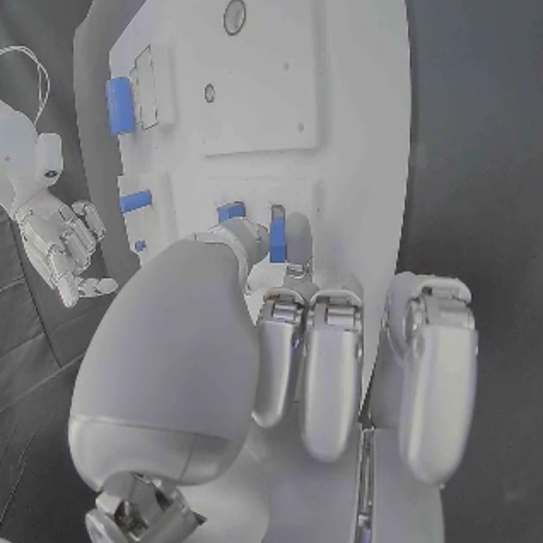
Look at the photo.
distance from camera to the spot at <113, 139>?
0.312m from the camera.
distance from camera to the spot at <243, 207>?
0.167m from the camera.
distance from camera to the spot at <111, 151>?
0.329m from the camera.
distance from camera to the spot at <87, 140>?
0.409m from the camera.
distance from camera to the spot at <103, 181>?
0.401m from the camera.
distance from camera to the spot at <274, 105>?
0.126m from the camera.
